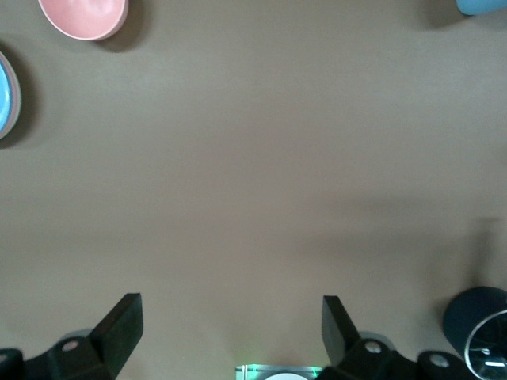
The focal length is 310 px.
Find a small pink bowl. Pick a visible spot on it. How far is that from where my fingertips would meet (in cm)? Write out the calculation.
Where the fingertips would meet: pixel (235, 302), depth ≈ 16.4 cm
Small pink bowl: pixel (87, 20), depth ≈ 50.8 cm
Ahead = object depth − fingertip depth = 50.8 − 16.4 = 34.4 cm
Right of the fingertips ≈ -27.0 cm
Down from the fingertips ≈ -34.6 cm
Distance = √(ahead² + right² + down²) = √(34.4² + (-27.0)² + (-34.6)²) = 55.8 cm
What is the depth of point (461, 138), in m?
0.551
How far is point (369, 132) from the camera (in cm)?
55.2
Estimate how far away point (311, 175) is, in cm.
57.1
